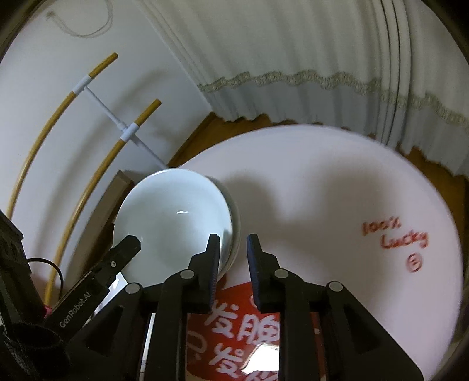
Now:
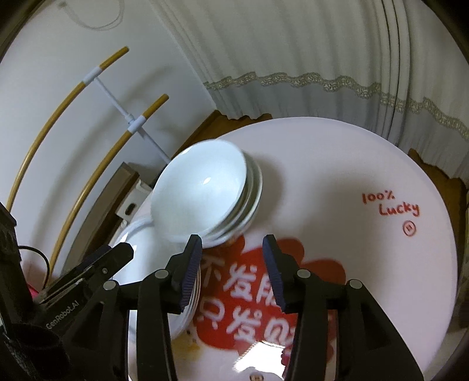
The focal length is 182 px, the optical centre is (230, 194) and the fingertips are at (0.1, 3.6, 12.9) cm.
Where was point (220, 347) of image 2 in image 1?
[202, 377]
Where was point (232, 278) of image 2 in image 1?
[214, 315]
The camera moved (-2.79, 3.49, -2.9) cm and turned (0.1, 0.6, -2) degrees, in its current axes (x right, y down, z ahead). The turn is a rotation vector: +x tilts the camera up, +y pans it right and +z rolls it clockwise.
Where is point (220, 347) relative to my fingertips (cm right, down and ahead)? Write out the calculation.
In image 1: (202, 377)
Lens distortion: too large to triangulate
Depth by eye: about 15.5 cm
Right of the camera: about -1.2 cm
Down from the camera: about 17.7 cm
From the fingertips = (right, down, depth) - fingertips = (-1.2, 17.7, 15.5) - (0.1, 3.6, 12.9) = (-1.3, 14.1, 2.6) cm
Between the fingers? no
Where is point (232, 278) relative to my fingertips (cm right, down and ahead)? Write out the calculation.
In image 1: (214, 315)
Lens distortion: too large to triangulate
Depth by eye: about 19.9 cm
Right of the camera: about 0.2 cm
Down from the camera: about 10.0 cm
From the fingertips = (right, down, depth) - fingertips = (0.2, 10.0, 19.9) - (0.1, 3.6, 12.9) = (0.1, 6.4, 7.0) cm
Between the fingers? no
